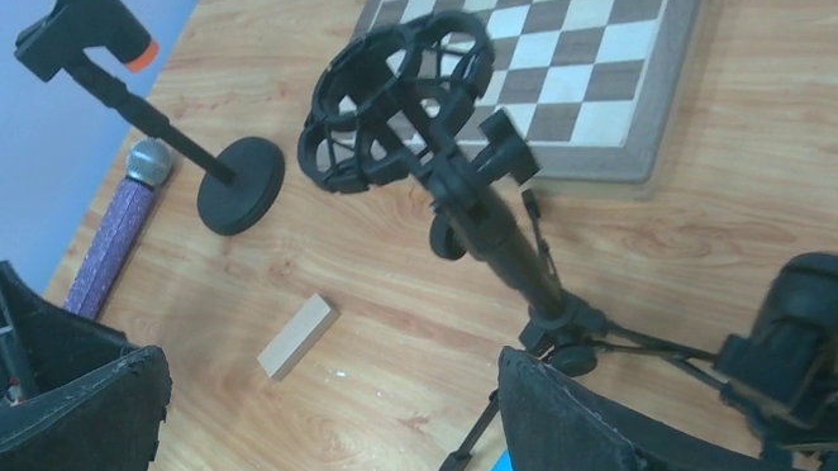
Question: Is the round-based stand located at x=233, y=205 left or right of the gripper, and by how much?
a. 11.0cm right b. 11.0cm left
Answer: b

Question: Compute the distance along the gripper's forward axis from the finger tips to the tripod stand located at x=825, y=313.
a. 0.6cm b. 2.7cm c. 1.3cm
Answer: b

Question: Forward distance along the gripper's pointing direction, fingertips to the round-based stand located at x=233, y=205?
a. 33.3cm b. 21.7cm
Answer: a

Question: To get my fingers lined up with the tripod stand located at x=825, y=313, which way and how far do I move sideways?
a. 16.2cm left b. 16.2cm right
Answer: b

